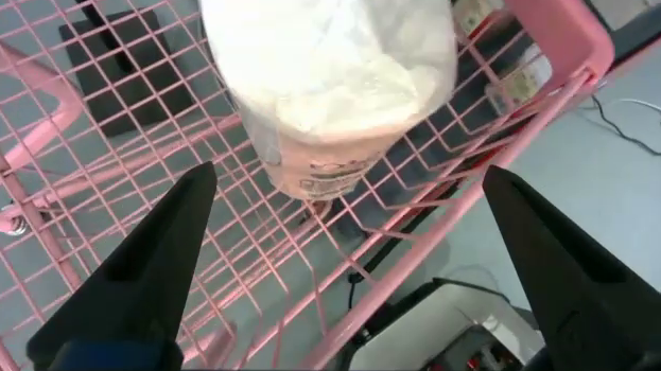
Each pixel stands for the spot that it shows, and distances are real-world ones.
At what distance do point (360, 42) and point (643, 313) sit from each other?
0.088 metres

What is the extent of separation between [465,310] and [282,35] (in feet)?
2.220

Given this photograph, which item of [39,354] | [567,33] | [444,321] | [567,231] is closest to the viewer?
[39,354]

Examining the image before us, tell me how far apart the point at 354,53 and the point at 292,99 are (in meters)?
0.022

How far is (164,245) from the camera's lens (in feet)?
0.295

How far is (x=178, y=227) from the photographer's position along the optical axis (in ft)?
0.326

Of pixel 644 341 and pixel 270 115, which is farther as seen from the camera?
pixel 270 115

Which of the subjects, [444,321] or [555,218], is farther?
[444,321]

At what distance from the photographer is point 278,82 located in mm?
100

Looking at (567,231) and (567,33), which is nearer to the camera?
(567,231)

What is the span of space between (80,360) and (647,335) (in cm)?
10.3

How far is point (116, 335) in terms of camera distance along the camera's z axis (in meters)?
0.066

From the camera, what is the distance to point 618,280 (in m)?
0.076

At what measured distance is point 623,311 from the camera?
0.068 meters

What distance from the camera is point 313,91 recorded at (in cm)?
10.1

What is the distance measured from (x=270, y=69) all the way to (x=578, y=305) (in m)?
0.095

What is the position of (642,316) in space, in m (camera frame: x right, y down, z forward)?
(0.060, 0.025, 0.068)

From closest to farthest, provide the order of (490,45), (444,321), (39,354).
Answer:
(39,354), (490,45), (444,321)

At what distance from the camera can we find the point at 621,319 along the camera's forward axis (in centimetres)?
6.6

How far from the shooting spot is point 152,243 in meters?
0.091

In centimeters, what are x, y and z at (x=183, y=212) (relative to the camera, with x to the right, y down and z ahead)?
(-4.3, 0.8, 10.2)

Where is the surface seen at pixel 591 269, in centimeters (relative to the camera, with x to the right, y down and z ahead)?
(6.1, 2.0, 8.2)

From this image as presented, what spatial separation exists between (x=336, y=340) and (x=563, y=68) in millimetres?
211
